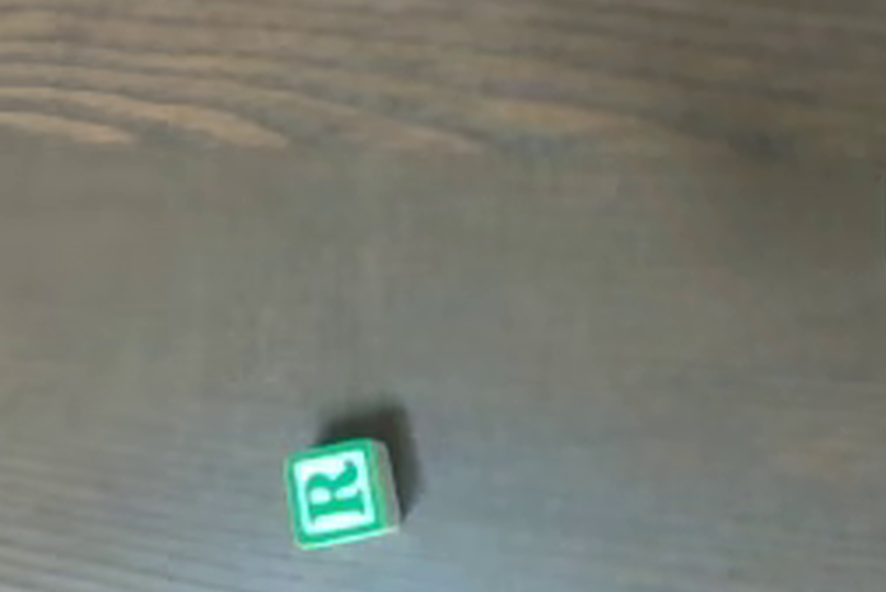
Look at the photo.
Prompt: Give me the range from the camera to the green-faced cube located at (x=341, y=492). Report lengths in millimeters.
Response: Close to 363 mm.

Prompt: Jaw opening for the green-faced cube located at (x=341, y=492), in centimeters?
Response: Best guess: 3.5 cm.

